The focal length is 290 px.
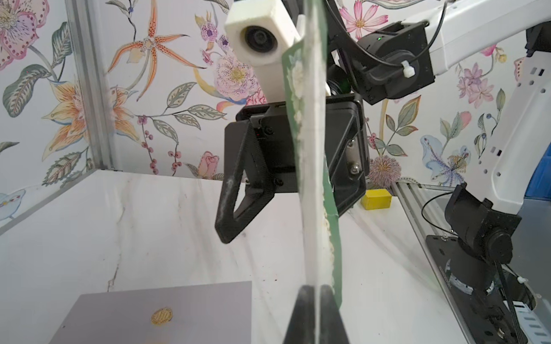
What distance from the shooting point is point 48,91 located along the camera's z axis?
0.637 metres

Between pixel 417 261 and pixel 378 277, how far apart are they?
89mm

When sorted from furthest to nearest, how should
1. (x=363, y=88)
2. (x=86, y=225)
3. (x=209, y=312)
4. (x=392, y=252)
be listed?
(x=86, y=225), (x=392, y=252), (x=209, y=312), (x=363, y=88)

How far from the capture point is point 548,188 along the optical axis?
2.108 feet

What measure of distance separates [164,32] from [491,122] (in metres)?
0.799

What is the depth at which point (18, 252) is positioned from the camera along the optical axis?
19.92 inches

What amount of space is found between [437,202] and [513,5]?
1.588 feet

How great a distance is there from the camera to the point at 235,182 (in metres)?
0.184

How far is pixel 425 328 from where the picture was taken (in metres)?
0.381

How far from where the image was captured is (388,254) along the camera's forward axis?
50.0 cm

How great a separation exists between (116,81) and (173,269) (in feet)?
1.546

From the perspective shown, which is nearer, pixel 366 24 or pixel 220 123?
pixel 366 24

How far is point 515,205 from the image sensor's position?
33.7 centimetres

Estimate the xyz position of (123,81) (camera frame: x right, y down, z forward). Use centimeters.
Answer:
(-35.0, -20.3, 71.9)

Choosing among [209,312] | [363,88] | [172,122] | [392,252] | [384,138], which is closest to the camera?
[363,88]

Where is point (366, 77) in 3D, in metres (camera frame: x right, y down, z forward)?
(0.086, -0.082, 0.249)

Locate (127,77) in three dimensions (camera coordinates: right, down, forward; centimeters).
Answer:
(-33.9, -21.1, 71.4)

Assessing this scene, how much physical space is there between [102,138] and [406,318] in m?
0.749

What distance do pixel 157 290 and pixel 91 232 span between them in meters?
0.189

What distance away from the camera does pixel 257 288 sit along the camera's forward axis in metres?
0.442

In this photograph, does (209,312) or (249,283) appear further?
(249,283)

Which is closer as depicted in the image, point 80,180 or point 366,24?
point 366,24

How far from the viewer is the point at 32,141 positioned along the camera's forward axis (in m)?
0.628
